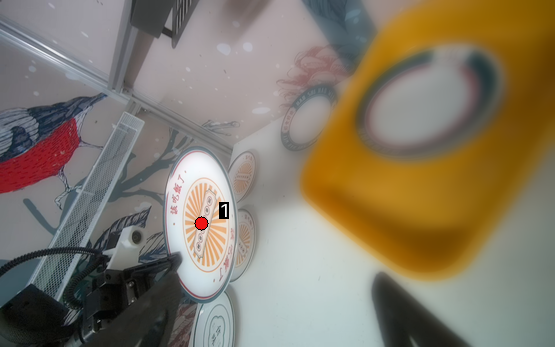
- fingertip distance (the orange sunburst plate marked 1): 18cm
